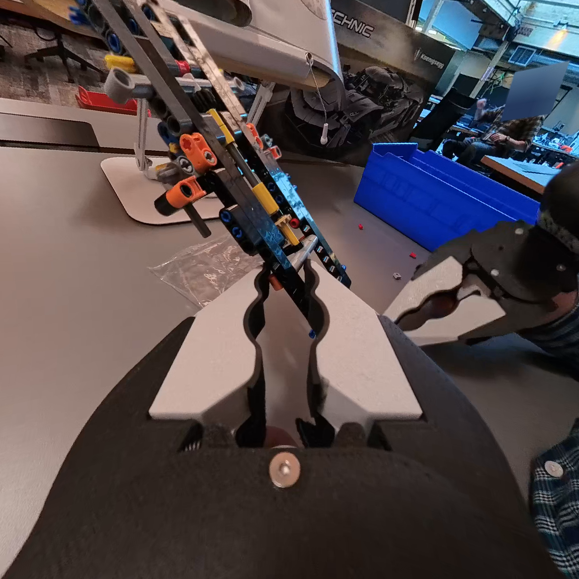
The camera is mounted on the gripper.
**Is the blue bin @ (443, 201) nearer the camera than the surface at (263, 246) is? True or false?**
False

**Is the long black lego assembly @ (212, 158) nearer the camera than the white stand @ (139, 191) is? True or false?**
True

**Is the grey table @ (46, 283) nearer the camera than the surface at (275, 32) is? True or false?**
True

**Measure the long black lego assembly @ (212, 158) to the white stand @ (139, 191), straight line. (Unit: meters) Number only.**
0.278

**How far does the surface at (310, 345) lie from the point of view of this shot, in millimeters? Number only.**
238

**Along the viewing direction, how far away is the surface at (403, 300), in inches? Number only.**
9.4

